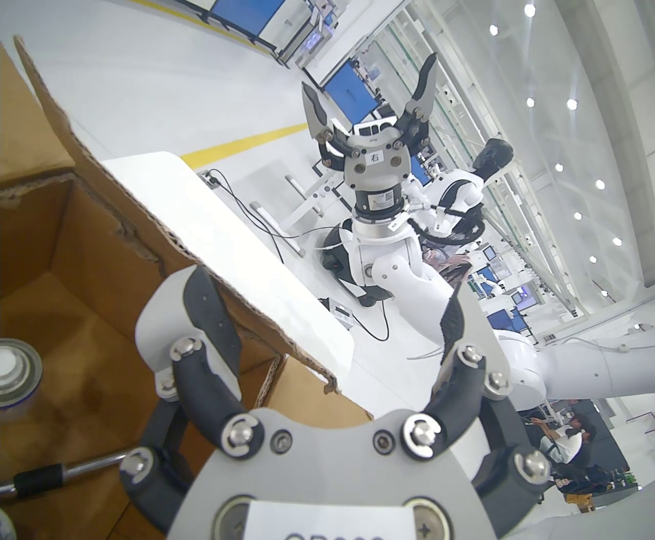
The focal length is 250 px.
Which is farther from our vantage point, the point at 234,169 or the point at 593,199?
the point at 593,199

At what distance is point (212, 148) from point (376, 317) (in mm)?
1802

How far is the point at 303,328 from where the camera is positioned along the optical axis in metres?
0.524

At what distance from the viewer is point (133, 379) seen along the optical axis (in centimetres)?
26.0

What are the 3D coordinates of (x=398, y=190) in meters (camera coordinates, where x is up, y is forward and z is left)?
(0.094, 0.289, -0.076)

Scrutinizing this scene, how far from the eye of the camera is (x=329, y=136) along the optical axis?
0.797 ft

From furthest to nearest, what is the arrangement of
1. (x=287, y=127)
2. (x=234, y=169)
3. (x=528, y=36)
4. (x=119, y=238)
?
1. (x=528, y=36)
2. (x=287, y=127)
3. (x=234, y=169)
4. (x=119, y=238)

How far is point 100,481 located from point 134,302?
6.52 inches

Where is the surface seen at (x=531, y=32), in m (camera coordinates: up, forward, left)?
(6.254, 5.600, -5.162)

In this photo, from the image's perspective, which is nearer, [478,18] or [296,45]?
[296,45]

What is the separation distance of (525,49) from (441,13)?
2.476m

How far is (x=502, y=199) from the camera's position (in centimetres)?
690.7

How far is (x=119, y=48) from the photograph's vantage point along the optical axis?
54.06 inches

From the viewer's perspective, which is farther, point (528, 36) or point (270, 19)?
point (528, 36)

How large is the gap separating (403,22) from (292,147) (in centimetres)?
665.0

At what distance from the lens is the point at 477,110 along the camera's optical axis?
6.655 metres

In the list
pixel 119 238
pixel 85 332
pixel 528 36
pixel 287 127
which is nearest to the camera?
pixel 119 238

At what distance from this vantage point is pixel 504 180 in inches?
264.71

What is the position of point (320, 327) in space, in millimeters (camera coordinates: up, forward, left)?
(-133, 568, 33)

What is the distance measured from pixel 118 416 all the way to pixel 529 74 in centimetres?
987.8

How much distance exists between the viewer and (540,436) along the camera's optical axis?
9.903 ft

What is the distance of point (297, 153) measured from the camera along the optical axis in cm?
273.1

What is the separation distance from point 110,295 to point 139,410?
12.8 cm
